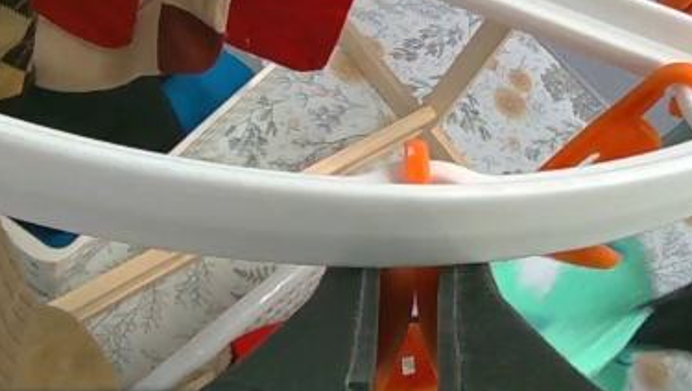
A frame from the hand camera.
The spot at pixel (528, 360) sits 3.3 inches from the camera.
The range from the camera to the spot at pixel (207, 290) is 24.2 inches.
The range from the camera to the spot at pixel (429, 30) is 33.3 inches.
